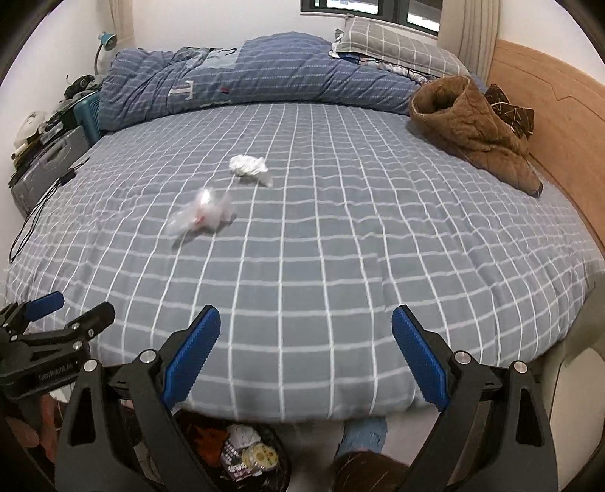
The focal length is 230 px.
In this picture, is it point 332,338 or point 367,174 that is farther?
point 367,174

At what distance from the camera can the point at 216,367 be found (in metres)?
0.20

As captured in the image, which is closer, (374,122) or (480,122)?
(480,122)

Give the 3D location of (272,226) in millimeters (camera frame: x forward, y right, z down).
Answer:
(323, -51, -28)

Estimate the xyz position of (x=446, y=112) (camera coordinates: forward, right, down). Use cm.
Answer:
(49.3, 39.1, -38.1)

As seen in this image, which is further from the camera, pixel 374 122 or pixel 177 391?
pixel 374 122

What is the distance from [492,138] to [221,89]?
0.95 m

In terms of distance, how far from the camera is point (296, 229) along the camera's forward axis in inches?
12.59

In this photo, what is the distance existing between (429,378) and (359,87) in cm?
93.4

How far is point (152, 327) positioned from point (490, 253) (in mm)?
488

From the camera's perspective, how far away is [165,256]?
0.28 metres

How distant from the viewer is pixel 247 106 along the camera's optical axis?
776 mm

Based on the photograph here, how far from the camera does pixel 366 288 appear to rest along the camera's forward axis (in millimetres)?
259

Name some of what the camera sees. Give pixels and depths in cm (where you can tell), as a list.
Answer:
- brown padded jacket (473, 129): 45.7 cm
- rolled blue duvet (246, 76): 67.9 cm
- wooden headboard (560, 125)
- black-lined trash bin (242, 454)

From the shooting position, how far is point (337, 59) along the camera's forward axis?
0.69 metres

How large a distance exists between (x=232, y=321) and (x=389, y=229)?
24.7 cm

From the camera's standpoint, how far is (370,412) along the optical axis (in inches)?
7.99

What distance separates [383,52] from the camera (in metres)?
0.68
